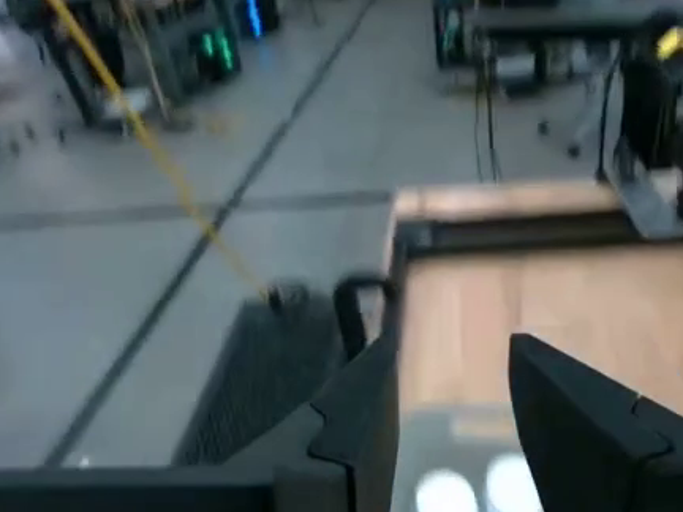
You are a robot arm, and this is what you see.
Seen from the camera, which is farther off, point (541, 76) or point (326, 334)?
point (541, 76)
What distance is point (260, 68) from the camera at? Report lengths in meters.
4.89 meters
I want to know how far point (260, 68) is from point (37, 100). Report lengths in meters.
1.89 meters
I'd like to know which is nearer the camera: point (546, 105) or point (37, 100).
point (546, 105)
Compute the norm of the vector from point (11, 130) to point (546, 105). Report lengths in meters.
4.06 meters
